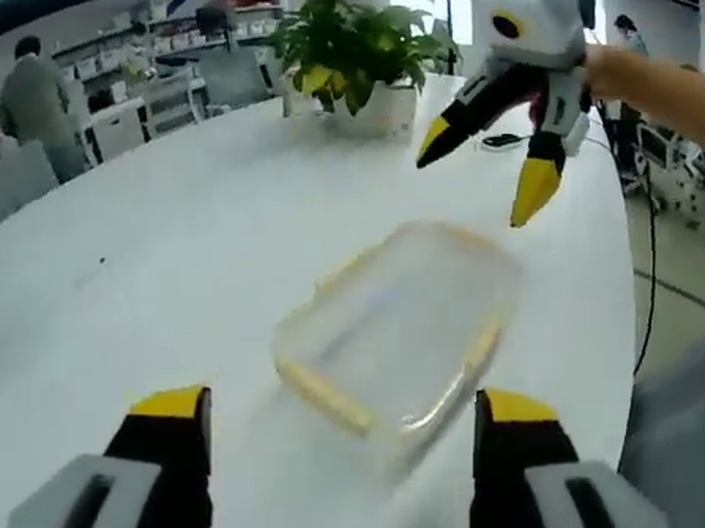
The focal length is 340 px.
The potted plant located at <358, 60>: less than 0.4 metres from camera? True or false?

False

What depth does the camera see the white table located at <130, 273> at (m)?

0.351

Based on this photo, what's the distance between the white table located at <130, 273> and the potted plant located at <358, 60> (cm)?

53.2

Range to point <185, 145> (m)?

0.766

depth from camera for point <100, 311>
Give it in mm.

297

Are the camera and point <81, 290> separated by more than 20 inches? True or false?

False

